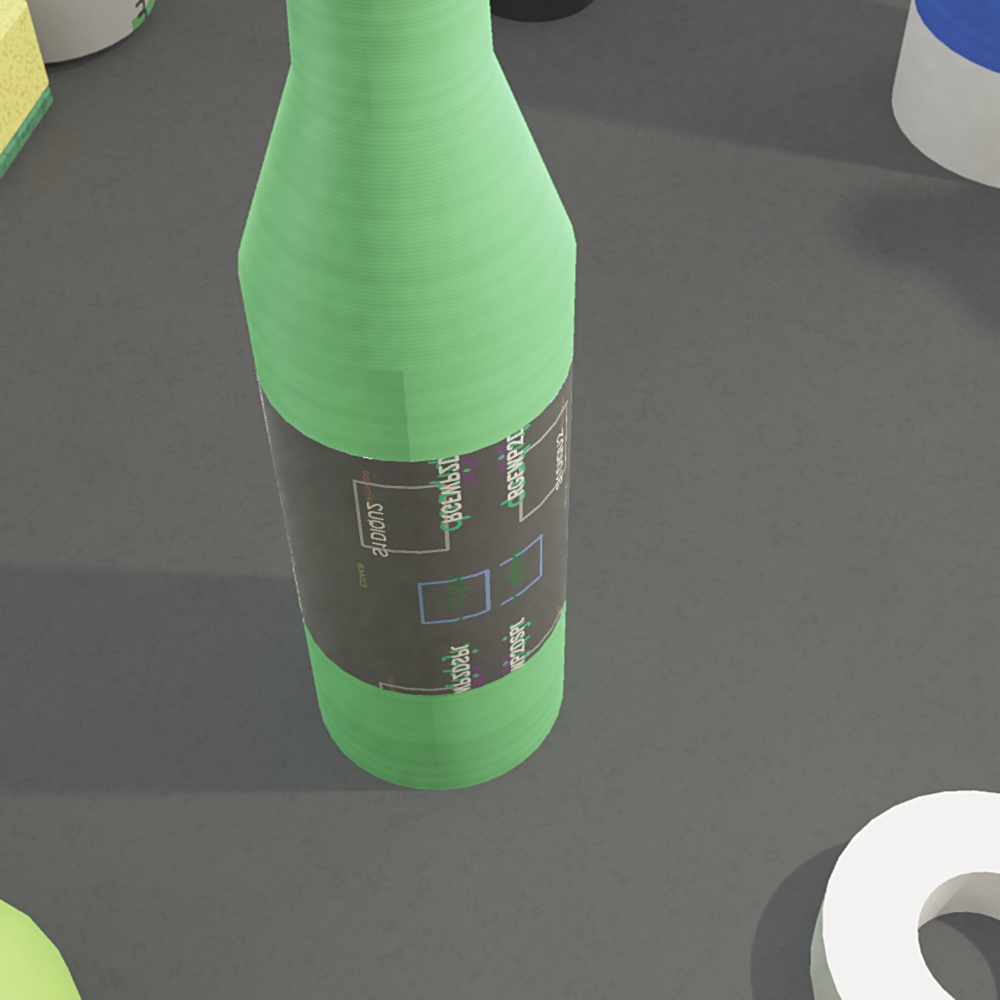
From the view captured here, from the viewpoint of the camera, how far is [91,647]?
394 mm

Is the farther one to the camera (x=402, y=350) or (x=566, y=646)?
(x=566, y=646)

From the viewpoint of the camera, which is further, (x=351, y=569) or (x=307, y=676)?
(x=307, y=676)

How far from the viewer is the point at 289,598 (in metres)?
0.403

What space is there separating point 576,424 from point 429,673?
13.0cm

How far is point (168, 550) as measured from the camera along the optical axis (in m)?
0.414

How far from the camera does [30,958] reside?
0.942ft

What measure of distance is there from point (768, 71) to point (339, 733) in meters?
0.301

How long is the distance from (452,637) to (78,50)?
0.322 meters

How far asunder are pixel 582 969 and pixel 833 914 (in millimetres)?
55

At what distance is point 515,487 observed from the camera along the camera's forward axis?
294mm

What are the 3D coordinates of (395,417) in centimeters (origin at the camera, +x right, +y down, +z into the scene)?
(-1.8, -1.4, 27.0)

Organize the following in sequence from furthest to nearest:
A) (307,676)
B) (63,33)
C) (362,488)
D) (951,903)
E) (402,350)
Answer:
(63,33) → (307,676) → (951,903) → (362,488) → (402,350)

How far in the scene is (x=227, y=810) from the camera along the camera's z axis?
364 mm

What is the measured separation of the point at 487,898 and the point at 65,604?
0.445 ft

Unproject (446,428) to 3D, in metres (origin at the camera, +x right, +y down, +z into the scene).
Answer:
(-0.009, -0.012, 0.273)

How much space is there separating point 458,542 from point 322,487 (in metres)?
0.028

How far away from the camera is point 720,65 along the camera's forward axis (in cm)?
55.0

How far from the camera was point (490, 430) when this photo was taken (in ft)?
0.913

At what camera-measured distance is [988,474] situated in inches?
16.79

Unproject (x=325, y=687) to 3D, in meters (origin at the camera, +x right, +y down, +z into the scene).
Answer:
(-0.040, 0.042, 0.357)

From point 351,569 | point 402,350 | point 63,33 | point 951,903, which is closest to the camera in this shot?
point 402,350

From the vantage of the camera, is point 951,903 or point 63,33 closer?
point 951,903
